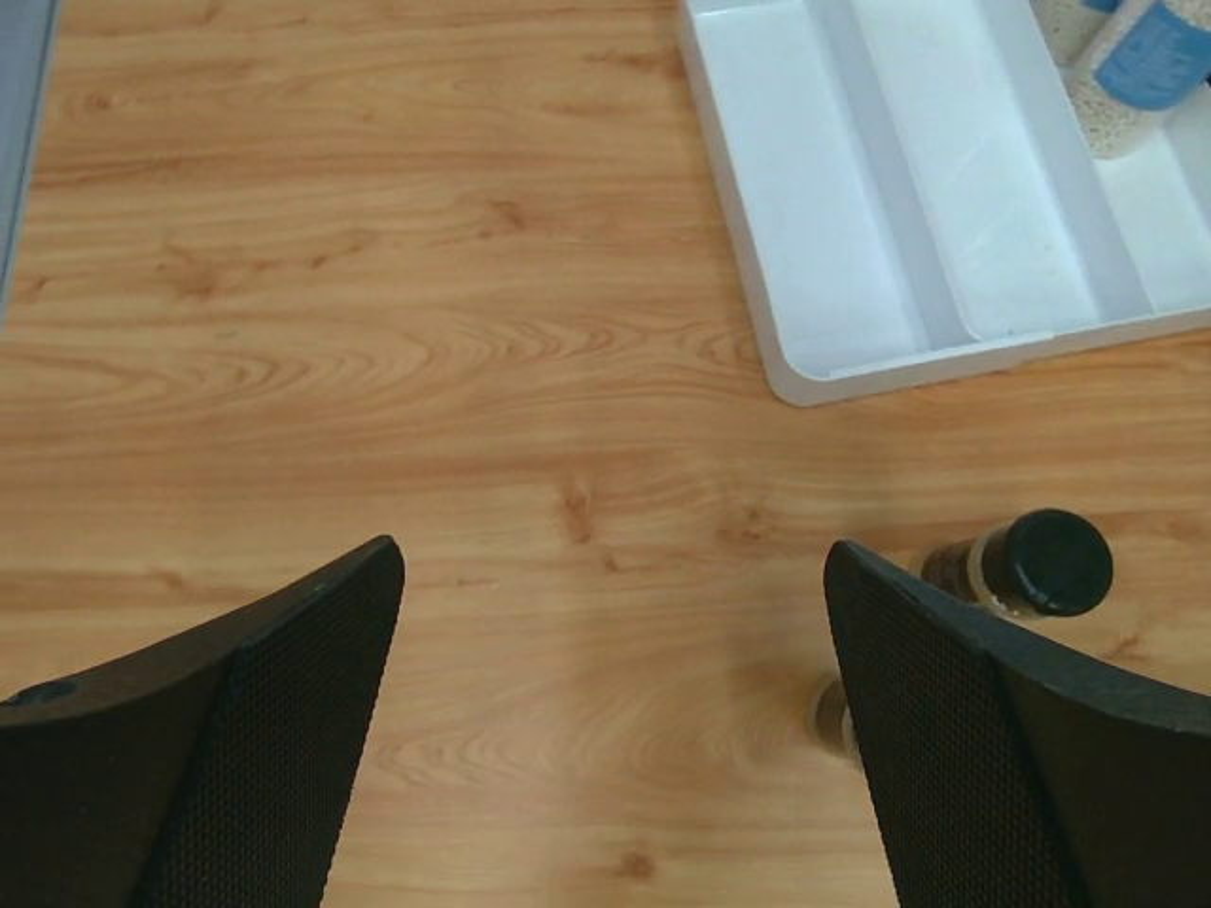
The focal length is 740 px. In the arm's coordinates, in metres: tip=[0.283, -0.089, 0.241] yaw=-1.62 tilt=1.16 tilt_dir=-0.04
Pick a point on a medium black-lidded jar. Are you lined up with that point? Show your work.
Medium black-lidded jar: at (1045, 566)
Spot straight below the gripper: (619, 637)
Offset right in the image ≈ 0.158 m
Offset up in the image ≈ 0.020 m
Image right, in the arm's axes = (cos(yaw), sin(yaw)) = (cos(-1.62), sin(-1.62)) = (-0.049, -0.999)
Image up, in the arm's axes = (-sin(yaw), cos(yaw)) = (0.999, -0.049)
Move = offset right × image right + offset up × image up = 0.158 × (-0.049, -0.999) + 0.020 × (0.999, -0.049) = (0.012, -0.159) m
Target = tip + move = (0.283, -0.089) + (0.012, -0.159) = (0.295, -0.248) m
Length of the move = √(0.012² + (-0.159)²) = 0.159 m
Lined up (within 0.02 m)? 0.159 ≥ 0.02, so no
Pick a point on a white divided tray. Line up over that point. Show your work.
White divided tray: at (931, 231)
Spot straight below the gripper: (619, 637)
Offset right in the image ≈ 0.170 m
Offset up in the image ≈ 0.218 m
Image right, in the arm's axes = (cos(yaw), sin(yaw)) = (cos(-1.62), sin(-1.62)) = (-0.049, -0.999)
Image up, in the arm's axes = (-sin(yaw), cos(yaw)) = (0.999, -0.049)
Move = offset right × image right + offset up × image up = 0.170 × (-0.049, -0.999) + 0.218 × (0.999, -0.049) = (0.209, -0.181) m
Target = tip + move = (0.283, -0.089) + (0.209, -0.181) = (0.492, -0.270) m
Length of the move = √(0.209² + (-0.181)²) = 0.276 m
Lined up before moving (within 0.02 m)? 0.276 ≥ 0.02, so no
